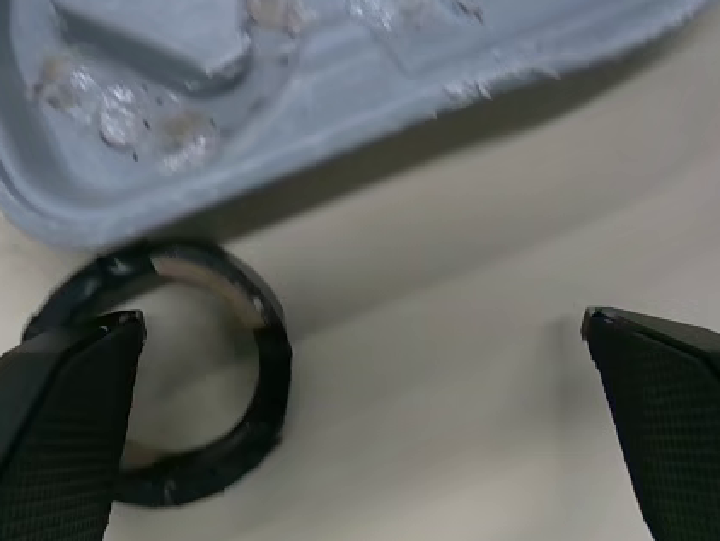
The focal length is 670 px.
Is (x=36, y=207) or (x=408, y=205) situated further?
(x=408, y=205)

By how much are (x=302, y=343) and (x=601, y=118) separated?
62 millimetres

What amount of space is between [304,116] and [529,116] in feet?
0.130

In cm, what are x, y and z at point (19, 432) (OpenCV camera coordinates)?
(-3.3, 1.6, 6.2)

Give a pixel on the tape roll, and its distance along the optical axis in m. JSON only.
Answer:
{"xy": [267, 384], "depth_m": 0.106}

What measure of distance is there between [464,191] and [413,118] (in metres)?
0.024

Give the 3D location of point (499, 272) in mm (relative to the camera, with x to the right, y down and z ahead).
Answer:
(23, 0, 113)

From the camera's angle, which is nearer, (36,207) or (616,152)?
(36,207)

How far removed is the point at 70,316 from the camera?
102 millimetres

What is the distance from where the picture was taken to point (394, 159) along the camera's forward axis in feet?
0.361

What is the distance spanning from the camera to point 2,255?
105 millimetres

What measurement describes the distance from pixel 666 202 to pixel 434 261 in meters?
0.040

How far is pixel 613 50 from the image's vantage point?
92 mm

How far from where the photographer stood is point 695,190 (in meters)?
0.115

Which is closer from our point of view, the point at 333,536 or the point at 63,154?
the point at 63,154

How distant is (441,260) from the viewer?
4.41 inches

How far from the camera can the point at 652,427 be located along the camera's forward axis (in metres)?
0.088

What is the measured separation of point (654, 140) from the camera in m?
0.114
